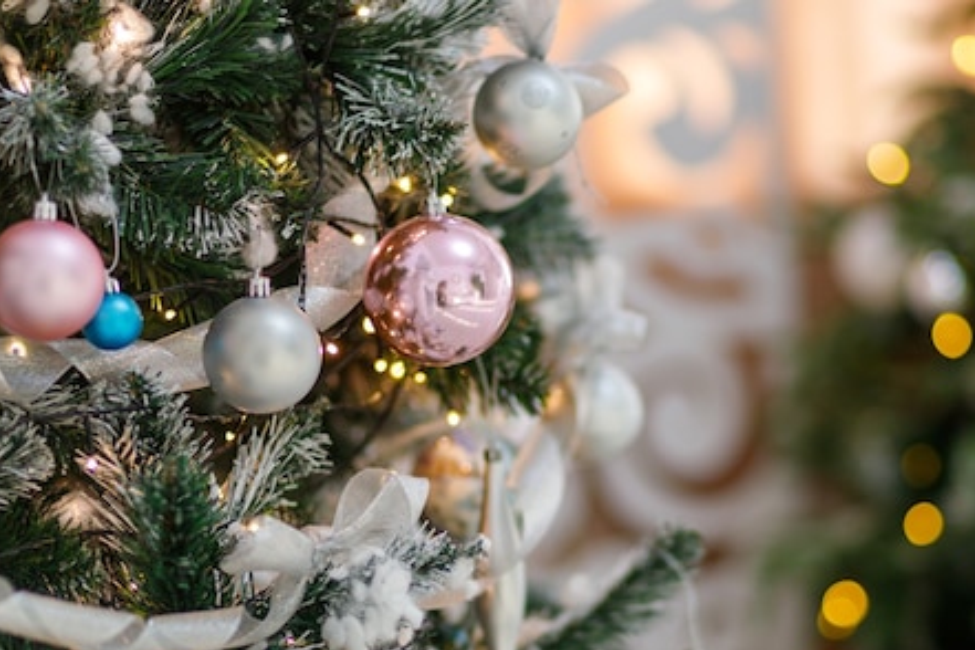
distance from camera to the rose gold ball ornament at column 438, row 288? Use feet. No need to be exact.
4 feet

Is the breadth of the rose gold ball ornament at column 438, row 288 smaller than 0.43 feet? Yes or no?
Yes

